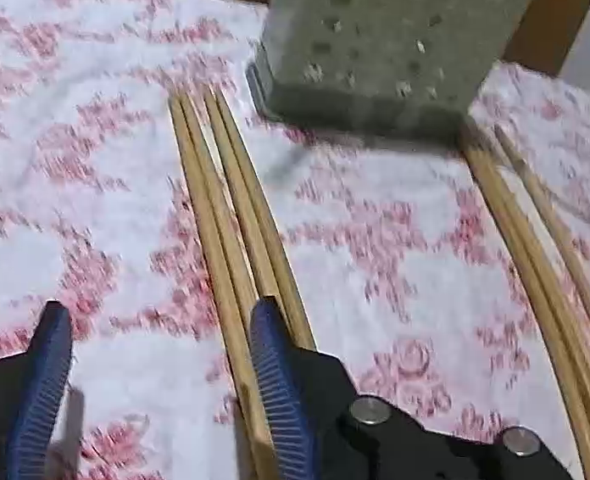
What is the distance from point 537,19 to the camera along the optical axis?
164.8 centimetres

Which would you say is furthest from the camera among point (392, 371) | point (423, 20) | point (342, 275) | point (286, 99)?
point (286, 99)

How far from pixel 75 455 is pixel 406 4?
0.233 m

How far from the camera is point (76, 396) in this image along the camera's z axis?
5.62 inches

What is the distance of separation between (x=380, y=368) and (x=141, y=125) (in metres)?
0.151

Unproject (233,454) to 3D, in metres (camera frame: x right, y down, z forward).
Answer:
(-0.016, 0.065, 0.149)

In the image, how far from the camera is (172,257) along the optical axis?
0.623 feet

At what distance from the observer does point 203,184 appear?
219mm

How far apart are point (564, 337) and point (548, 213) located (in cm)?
10.0

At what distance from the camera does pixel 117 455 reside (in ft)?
0.446

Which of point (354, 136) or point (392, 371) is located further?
point (354, 136)

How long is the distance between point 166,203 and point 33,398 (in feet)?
0.435

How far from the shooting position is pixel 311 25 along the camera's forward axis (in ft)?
0.761

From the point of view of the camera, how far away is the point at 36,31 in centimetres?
26.2

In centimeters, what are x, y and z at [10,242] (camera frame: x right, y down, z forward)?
(-10.1, 0.2, 16.8)

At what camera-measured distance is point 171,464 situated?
14.0 centimetres

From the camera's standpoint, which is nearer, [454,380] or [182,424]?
[182,424]

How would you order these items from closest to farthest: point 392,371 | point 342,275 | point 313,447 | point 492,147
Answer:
point 313,447 < point 392,371 < point 342,275 < point 492,147

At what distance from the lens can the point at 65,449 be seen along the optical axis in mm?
131

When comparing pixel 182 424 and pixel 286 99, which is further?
pixel 286 99

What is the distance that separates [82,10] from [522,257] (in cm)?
29.9

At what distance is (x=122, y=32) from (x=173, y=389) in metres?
0.226

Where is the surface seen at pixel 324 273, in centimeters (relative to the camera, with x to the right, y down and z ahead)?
(1.2, 1.3, 21.0)
